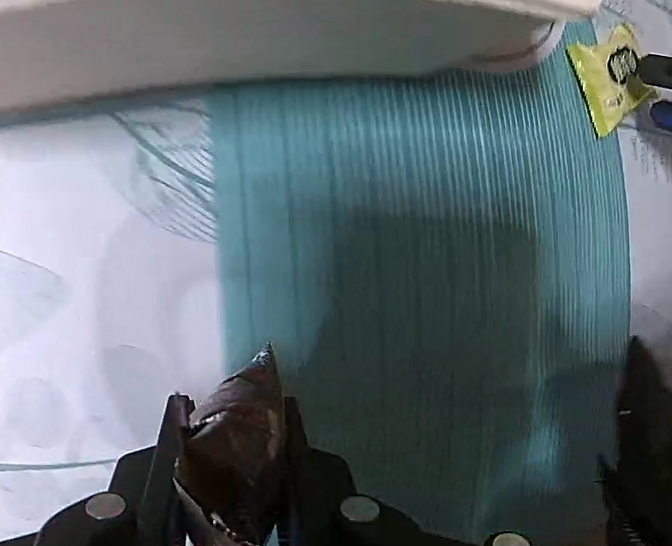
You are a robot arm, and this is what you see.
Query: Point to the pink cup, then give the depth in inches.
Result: I don't see the pink cup anywhere in the frame.
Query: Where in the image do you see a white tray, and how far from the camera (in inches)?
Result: 162,39, 4.4 in
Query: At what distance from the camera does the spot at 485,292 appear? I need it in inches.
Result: Roughly 7.7 in from the viewpoint.
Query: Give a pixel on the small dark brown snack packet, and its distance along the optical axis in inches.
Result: 237,485, 3.4 in
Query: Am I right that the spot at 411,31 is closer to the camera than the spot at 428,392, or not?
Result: Yes.
